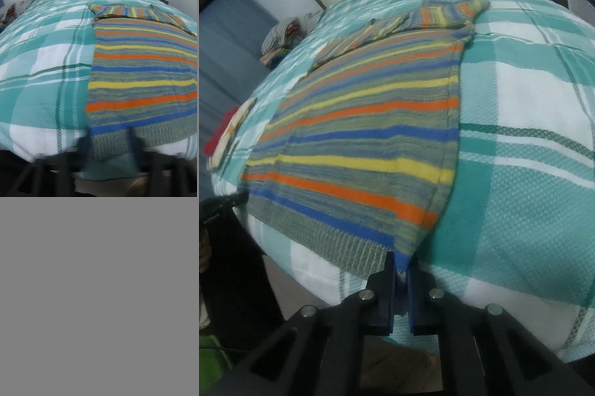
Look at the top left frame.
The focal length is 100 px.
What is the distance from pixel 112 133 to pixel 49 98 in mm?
90

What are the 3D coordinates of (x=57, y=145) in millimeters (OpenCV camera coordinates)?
(-44, 48, 97)

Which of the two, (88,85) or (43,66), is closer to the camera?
(88,85)

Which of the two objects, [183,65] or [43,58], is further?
[43,58]

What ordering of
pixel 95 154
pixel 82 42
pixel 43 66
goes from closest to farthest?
1. pixel 95 154
2. pixel 43 66
3. pixel 82 42

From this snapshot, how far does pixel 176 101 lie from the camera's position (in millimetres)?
110

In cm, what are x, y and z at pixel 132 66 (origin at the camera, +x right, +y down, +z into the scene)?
(4.8, -4.7, 13.9)

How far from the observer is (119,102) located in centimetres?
11.5

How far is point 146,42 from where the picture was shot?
0.540ft

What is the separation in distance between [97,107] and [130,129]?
4.2cm

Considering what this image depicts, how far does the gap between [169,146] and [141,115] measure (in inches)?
2.08

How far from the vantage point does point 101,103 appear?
11.5 cm

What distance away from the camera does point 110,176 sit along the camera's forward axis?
0.280ft

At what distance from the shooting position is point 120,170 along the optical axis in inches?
3.37

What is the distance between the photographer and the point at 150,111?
0.11 meters

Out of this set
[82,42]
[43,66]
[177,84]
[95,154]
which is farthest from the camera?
[82,42]

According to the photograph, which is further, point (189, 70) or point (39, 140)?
point (189, 70)

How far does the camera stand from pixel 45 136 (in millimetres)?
102

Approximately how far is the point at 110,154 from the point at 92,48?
16.2 centimetres

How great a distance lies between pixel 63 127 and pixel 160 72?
149mm

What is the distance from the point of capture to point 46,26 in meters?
0.25

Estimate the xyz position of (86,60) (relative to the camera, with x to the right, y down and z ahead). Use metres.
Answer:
(-0.020, -0.057, 0.152)

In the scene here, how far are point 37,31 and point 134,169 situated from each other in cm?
41.0
